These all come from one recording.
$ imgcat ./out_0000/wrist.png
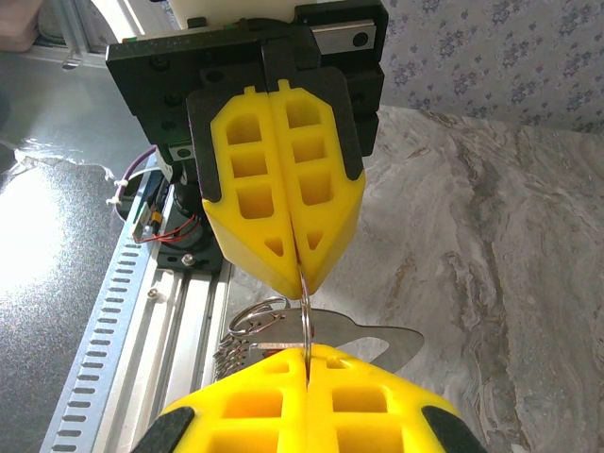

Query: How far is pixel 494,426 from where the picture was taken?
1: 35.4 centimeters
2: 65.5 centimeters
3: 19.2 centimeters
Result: 1
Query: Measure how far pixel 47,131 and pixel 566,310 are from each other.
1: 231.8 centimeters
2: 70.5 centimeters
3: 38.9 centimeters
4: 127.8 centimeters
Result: 2
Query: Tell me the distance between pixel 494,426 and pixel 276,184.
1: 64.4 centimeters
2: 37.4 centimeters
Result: 2
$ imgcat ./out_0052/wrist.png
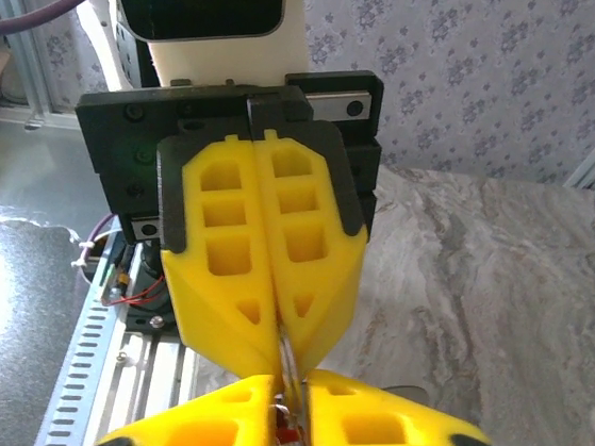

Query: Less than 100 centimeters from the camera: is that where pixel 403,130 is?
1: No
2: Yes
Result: 2
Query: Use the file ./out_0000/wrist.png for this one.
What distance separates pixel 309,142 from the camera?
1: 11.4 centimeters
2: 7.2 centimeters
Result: 1
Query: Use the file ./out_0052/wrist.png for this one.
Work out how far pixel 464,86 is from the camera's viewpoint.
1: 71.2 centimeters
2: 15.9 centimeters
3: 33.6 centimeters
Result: 1
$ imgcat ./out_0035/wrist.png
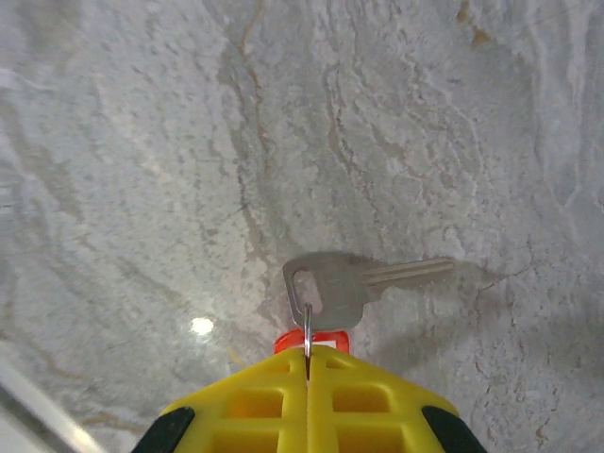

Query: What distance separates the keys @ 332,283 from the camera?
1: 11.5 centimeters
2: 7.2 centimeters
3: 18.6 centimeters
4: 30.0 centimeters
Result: 1
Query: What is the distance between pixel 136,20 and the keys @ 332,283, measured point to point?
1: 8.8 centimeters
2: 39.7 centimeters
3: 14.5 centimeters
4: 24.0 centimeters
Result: 1
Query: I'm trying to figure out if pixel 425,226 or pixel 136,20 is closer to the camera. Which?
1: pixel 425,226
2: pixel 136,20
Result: 2
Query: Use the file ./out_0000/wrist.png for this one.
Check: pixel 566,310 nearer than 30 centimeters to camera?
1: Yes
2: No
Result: 2
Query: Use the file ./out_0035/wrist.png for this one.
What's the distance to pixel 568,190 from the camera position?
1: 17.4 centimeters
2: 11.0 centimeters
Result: 2
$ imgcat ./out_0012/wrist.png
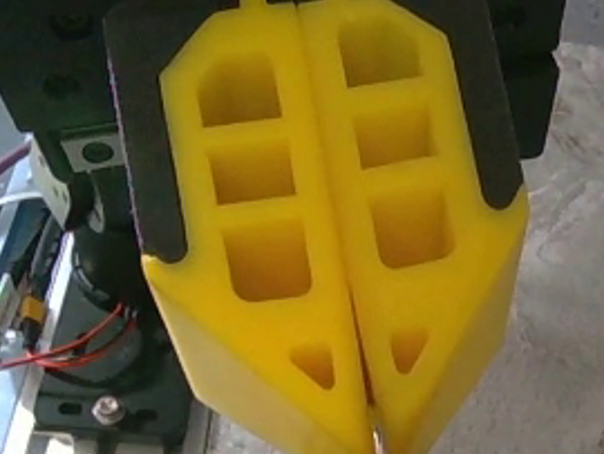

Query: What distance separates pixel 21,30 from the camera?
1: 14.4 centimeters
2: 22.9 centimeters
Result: 1
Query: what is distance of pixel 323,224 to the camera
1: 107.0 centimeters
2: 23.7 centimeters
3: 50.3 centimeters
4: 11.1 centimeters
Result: 4
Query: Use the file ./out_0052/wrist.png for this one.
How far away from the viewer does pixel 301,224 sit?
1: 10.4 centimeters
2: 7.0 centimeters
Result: 1
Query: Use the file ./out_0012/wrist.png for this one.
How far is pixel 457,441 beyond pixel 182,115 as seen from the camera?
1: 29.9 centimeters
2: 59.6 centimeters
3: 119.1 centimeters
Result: 1
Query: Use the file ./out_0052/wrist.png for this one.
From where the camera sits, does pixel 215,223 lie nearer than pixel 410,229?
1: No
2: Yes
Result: 2
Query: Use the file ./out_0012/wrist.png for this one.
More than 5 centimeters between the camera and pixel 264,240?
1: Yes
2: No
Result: 1
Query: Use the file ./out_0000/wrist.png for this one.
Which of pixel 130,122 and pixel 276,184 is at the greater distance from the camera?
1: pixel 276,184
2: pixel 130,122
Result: 2
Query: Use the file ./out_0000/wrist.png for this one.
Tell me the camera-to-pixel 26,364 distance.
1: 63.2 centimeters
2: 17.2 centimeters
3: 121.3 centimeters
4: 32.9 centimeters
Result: 4
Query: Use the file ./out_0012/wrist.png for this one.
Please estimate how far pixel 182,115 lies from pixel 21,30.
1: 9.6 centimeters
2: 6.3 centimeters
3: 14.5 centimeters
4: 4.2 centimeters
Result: 4
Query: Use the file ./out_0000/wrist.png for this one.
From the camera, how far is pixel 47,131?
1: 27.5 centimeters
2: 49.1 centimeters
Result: 2
